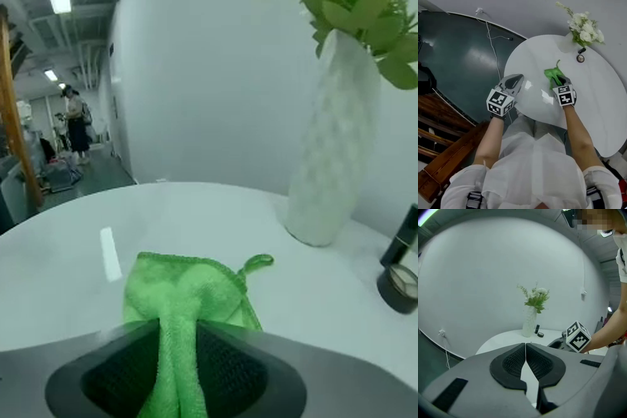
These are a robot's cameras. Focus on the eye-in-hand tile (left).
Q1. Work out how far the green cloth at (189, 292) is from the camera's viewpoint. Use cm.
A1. 10.5

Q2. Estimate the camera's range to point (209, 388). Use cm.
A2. 7.3

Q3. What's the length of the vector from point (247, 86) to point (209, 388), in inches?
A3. 21.8

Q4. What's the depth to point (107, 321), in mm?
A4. 112

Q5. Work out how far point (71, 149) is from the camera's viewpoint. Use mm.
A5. 2925

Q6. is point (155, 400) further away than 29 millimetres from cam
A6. Yes

